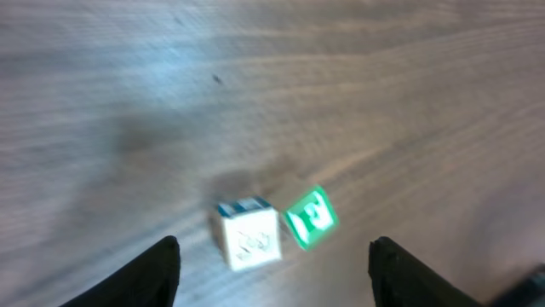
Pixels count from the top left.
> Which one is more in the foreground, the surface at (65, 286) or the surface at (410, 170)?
surface at (65, 286)
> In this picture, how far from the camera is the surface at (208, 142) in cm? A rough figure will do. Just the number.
17
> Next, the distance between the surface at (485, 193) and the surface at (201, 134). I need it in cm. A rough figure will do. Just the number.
30
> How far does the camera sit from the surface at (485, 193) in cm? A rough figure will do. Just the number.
29
